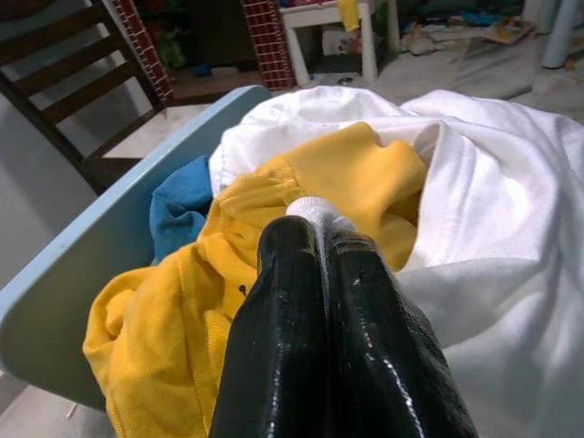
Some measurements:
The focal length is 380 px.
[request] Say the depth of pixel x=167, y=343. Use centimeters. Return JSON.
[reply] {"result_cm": 18.8}
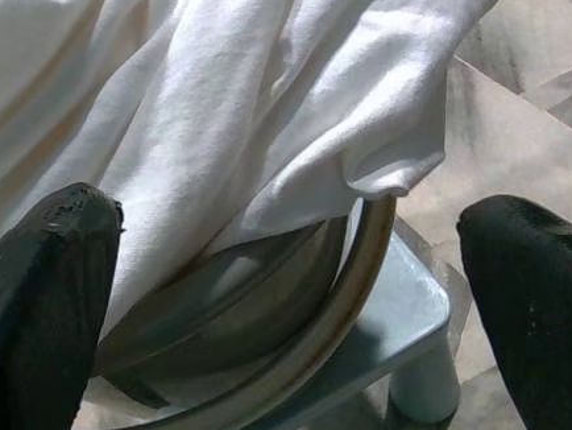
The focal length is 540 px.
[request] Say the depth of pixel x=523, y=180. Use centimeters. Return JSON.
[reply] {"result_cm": 79.9}
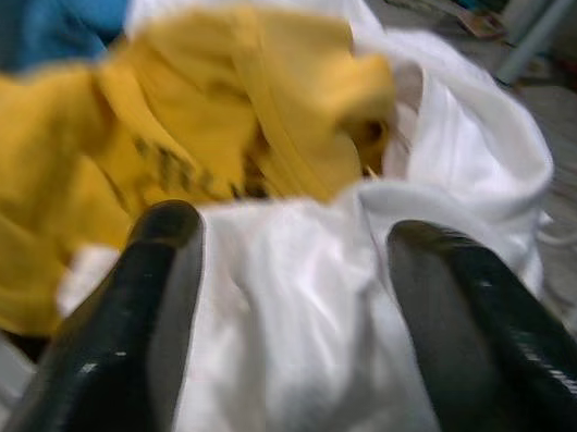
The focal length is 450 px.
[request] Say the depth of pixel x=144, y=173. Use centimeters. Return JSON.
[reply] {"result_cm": 19.5}
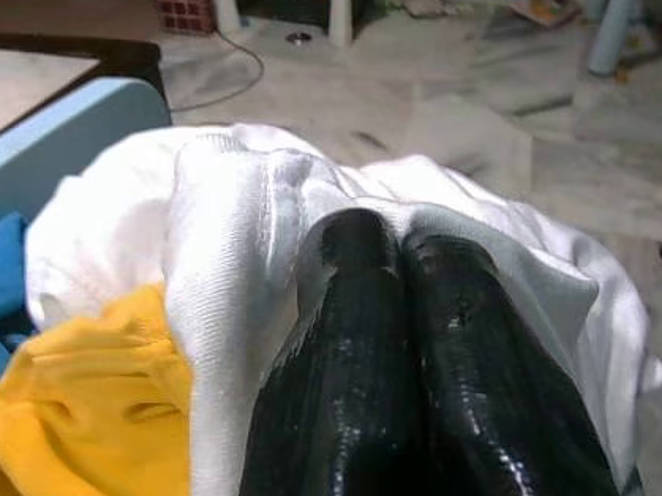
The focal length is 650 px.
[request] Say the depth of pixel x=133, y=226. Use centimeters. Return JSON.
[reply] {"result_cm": 27.3}
